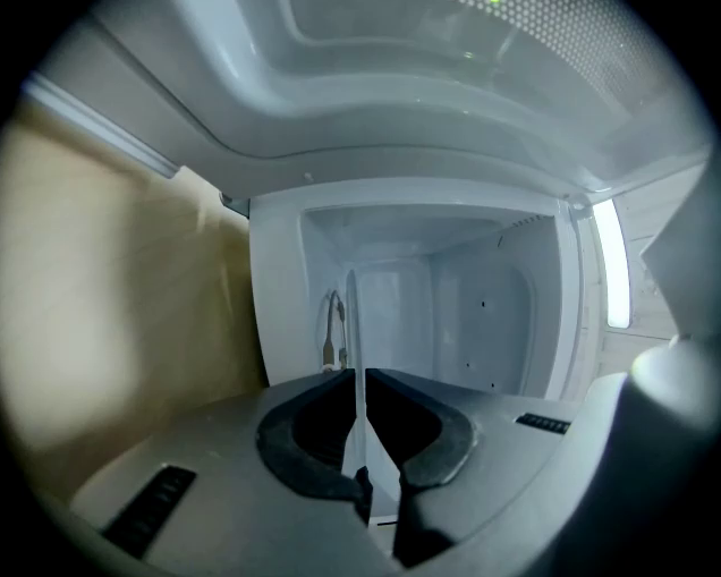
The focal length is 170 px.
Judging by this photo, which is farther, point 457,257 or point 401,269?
point 401,269

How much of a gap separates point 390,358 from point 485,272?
10.39 inches

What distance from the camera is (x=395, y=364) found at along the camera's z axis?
1.188ft

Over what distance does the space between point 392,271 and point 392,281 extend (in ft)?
0.071

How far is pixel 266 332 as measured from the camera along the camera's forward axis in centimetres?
10.1

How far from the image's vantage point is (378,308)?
360mm

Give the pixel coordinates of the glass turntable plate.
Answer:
(351, 325)

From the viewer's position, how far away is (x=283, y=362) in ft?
0.335

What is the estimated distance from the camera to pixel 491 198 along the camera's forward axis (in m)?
0.105

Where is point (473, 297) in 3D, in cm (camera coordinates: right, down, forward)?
(16.5, 1.3, 22.4)

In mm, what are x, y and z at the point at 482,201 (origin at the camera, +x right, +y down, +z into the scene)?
(98, -70, 112)

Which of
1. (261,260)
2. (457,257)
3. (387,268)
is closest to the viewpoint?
(261,260)

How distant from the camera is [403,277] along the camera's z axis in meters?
0.356

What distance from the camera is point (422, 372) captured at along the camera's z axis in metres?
0.359

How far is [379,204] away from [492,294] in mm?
188

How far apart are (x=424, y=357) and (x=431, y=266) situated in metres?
0.203

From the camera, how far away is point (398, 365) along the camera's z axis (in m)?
0.362

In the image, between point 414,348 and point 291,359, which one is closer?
point 291,359
